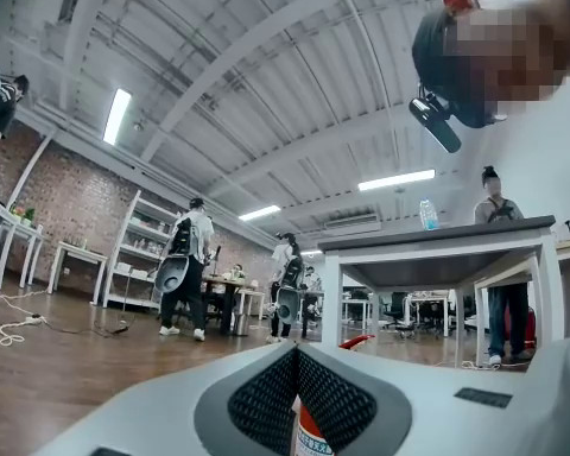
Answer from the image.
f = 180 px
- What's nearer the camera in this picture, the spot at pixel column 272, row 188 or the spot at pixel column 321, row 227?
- the spot at pixel column 272, row 188
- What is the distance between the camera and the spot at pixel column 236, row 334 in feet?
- 7.6 ft
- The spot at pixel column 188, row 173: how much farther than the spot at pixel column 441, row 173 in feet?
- 3.4 ft
